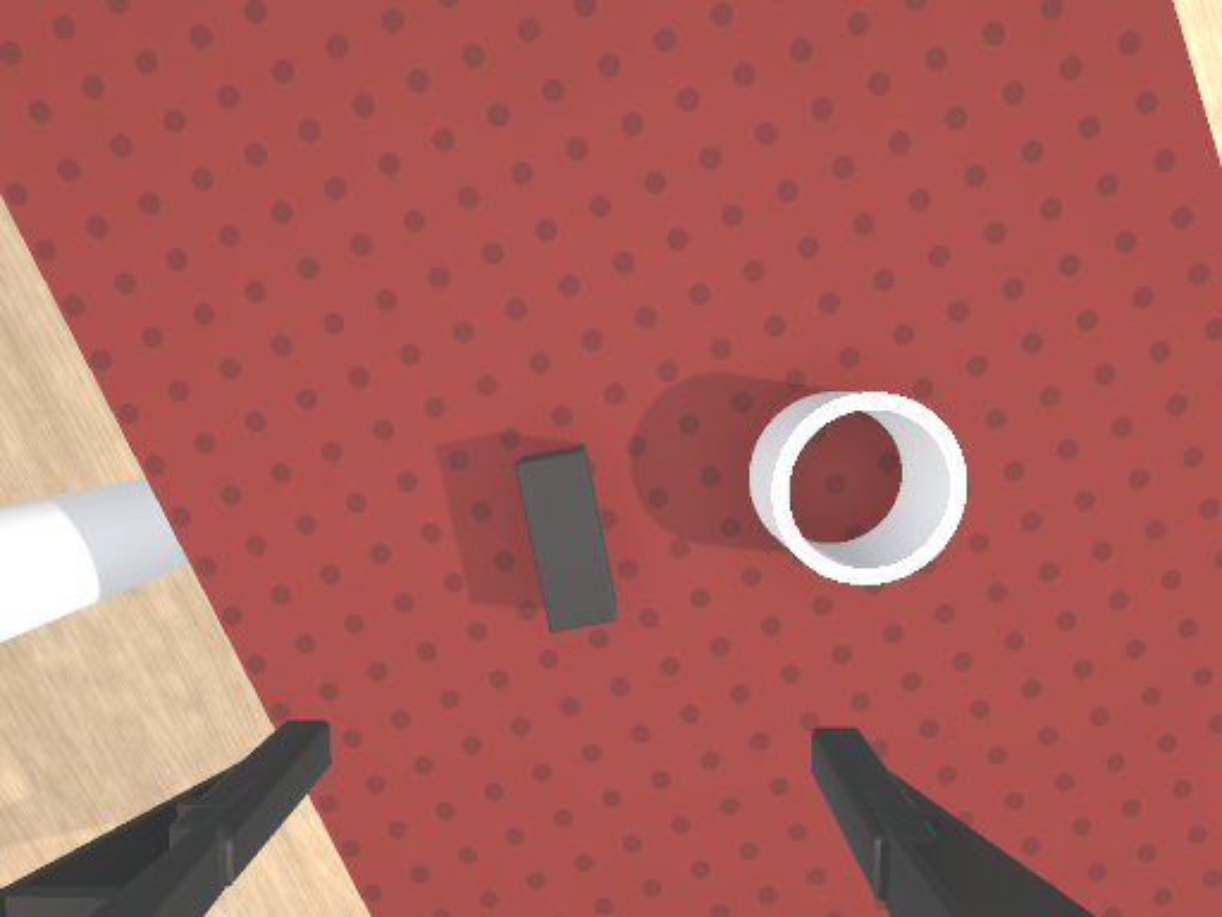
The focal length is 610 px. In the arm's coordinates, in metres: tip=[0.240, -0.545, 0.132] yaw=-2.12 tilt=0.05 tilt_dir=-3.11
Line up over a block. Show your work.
Block: at (566, 538)
Where the gripper would land: (597, 502)
Error right in the picture ≈ -0.014 m
Error up in the picture ≈ -0.012 m
Picture right, in the arm's axes = (cos(yaw), sin(yaw)) = (cos(-2.12), sin(-2.12)) = (-0.522, -0.853)
Picture up, in the arm's axes = (-sin(yaw), cos(yaw)) = (0.853, -0.522)
Move = error right × picture right + error up × picture up = -0.014 × (-0.522, -0.853) + (-0.012) × (0.853, -0.522) = (-0.003, 0.018) m
Target = tip + move = (0.240, -0.545) + (-0.003, 0.018) = (0.237, -0.527) m
Length of the move = √((-0.003)² + 0.018²) = 0.018 m
Lined up before the move (within 0.02 m)? 0.018 < 0.02, so yes
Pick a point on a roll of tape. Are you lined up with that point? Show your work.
Roll of tape: at (915, 502)
Where the gripper would land: (597, 502)
Error right in the picture ≈ 0.165 m
Error up in the picture ≈ 0.002 m
Picture right, in the arm's axes = (cos(yaw), sin(yaw)) = (cos(-2.12), sin(-2.12)) = (-0.522, -0.853)
Picture up, in the arm's axes = (-sin(yaw), cos(yaw)) = (0.853, -0.522)
Move = error right × picture right + error up × picture up = 0.165 × (-0.522, -0.853) + 0.002 × (0.853, -0.522) = (-0.084, -0.142) m
Target = tip + move = (0.240, -0.545) + (-0.084, -0.142) = (0.156, -0.687) m
Length of the move = √((-0.084)² + (-0.142)²) = 0.165 m
Lined up (within 0.02 m)? 0.165 ≥ 0.02, so no
